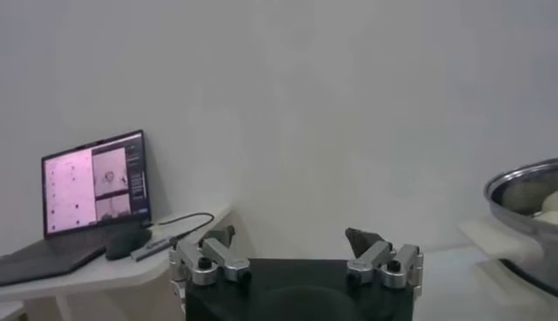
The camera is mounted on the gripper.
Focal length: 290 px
I need the depth offset of point x=232, y=63 relative to point x=118, y=266, please. Measure in centimetres.
Answer:
24.4 centimeters.
Work out how far point x=464, y=287 is from the camera's viewpoint. Measure in centimetres.
Answer:
51.9 centimeters.
How far back from the lens is point x=208, y=94? Measure in centimetres.
Answer:
76.2 centimeters.
Say the depth of point x=536, y=49. Measure in centimetres.
Answer:
57.6 centimeters.
camera to point x=531, y=44 distance pls
Measure in centimetres.
Answer:
57.8 centimeters.
Find the distance between point x=384, y=74 and the camera. Measure in centimetres.
Answer:
65.3 centimeters.
